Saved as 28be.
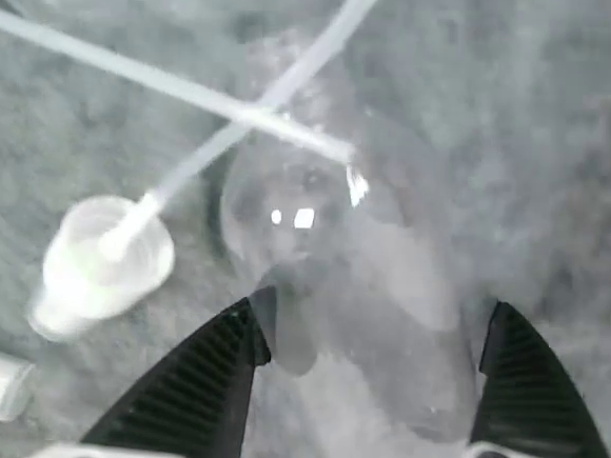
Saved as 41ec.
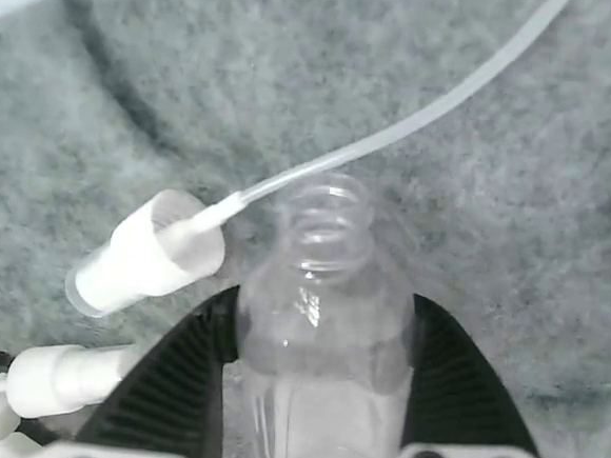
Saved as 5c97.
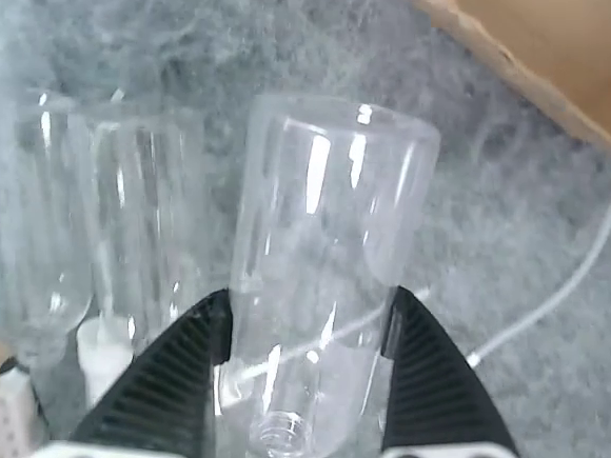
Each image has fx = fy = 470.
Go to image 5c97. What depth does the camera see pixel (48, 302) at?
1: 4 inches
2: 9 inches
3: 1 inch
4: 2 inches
2
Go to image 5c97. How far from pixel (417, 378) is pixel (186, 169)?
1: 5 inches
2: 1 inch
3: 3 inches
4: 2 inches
1
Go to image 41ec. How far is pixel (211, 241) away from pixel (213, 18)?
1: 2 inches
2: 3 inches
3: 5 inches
1
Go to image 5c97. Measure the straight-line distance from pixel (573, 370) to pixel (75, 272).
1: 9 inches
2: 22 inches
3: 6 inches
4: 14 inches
1
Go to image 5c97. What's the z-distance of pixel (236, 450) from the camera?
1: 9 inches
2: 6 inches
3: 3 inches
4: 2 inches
1
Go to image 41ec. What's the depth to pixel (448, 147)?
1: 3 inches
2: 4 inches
2
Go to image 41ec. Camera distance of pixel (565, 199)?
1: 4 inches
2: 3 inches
1
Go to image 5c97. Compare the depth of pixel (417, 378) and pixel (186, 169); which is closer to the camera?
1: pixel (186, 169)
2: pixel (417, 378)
2
